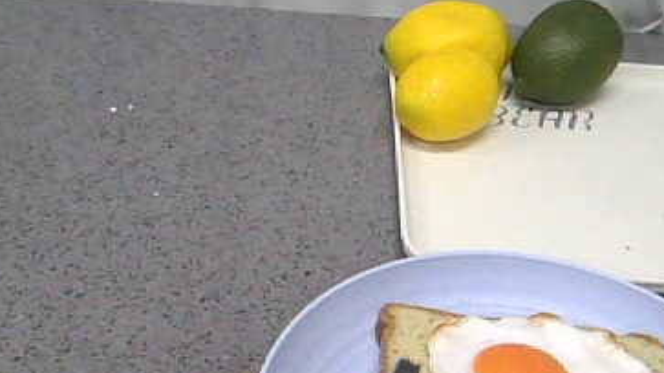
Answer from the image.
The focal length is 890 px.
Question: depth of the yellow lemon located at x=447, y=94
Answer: 54.8 cm.

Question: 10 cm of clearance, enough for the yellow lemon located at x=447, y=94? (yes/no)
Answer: Yes.

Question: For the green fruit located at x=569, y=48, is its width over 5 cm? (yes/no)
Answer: Yes.

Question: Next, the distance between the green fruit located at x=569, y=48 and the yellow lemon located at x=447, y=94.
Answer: 10.4 cm.

